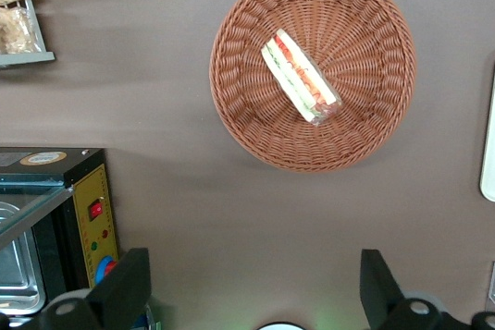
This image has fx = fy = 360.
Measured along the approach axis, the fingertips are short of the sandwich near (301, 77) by 32.6cm.
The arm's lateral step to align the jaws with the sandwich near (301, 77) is 3.6cm to the right.
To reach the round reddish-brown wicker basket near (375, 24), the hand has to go right.
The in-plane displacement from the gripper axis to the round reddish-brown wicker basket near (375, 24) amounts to 14.5cm to the right and 15.7cm up.
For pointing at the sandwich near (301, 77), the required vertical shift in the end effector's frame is up.
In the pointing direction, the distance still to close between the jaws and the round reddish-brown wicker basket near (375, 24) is 38.3cm.
